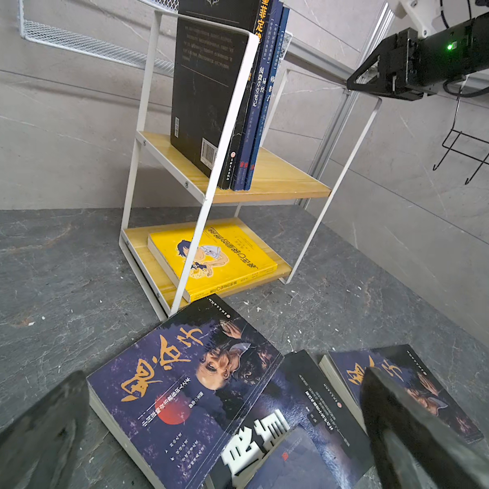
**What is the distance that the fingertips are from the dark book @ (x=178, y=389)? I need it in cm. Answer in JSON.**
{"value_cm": 25.1}

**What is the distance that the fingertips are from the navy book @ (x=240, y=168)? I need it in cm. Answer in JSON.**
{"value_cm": 26.3}

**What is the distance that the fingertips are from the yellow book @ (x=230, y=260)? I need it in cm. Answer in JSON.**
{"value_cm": 40.7}

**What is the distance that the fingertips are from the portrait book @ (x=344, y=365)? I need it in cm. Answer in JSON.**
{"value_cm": 40.2}

